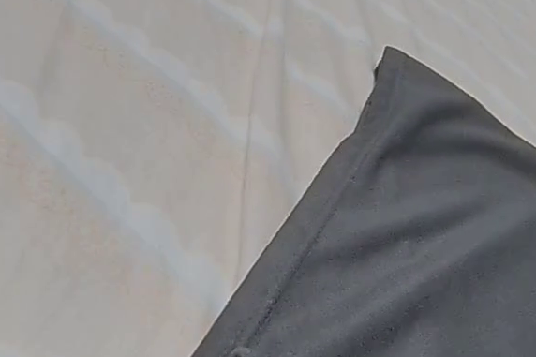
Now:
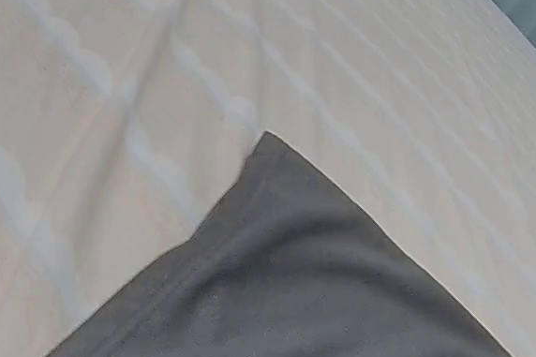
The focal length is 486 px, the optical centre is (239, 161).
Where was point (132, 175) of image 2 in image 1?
[299, 91]
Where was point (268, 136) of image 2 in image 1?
[389, 49]
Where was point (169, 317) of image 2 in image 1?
[363, 183]
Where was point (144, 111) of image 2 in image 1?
[289, 45]
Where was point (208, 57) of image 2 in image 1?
[318, 0]
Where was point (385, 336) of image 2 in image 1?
[514, 194]
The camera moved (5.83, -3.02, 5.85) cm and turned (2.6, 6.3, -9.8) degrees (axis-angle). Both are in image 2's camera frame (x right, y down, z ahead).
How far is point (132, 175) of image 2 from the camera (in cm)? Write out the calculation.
Match in image 1: (299, 91)
Lens distortion: small
Without the rotation = (299, 91) rotated by (-2.6, -6.3, 9.8) degrees = (254, 120)
Parallax in x = 254 - 132 = 122 px
Pixels from centre = 254 - 239 = 15 px
Depth = (focal length * move right - pixels from centre * move ahead) / parallax = (486 * 5.83 - 15 * 5.85) / 122 = (2833.38 - 87.75) / 122 = 2745.63 / 122 = 22.5 cm
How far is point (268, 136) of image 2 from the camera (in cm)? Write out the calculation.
Match in image 1: (389, 49)
Lens distortion: small
Without the rotation = (389, 49) rotated by (-2.6, -6.3, 9.8) degrees = (346, 96)
Parallax in x = 346 - 268 = 78 px
Pixels from centre = 346 - 239 = 107 px
Depth = (focal length * move right - pixels from centre * move ahead) / parallax = (486 * 5.83 - 107 * 5.85) / 78 = (2833.38 - 625.95) / 78 = 2207.43 / 78 = 28.3 cm
